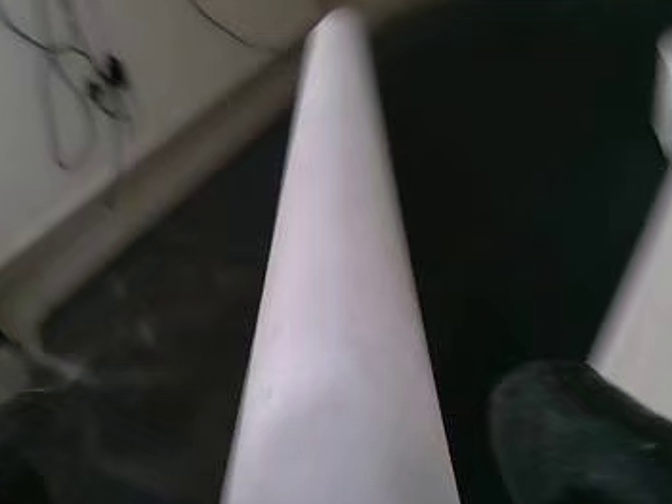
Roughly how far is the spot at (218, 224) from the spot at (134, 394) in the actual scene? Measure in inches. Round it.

4 in

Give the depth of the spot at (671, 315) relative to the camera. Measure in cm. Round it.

23 cm

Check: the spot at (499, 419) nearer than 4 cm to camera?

no

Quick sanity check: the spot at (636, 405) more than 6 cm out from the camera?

yes

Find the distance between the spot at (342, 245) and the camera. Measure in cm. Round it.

18 cm

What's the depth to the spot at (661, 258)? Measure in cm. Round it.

24 cm

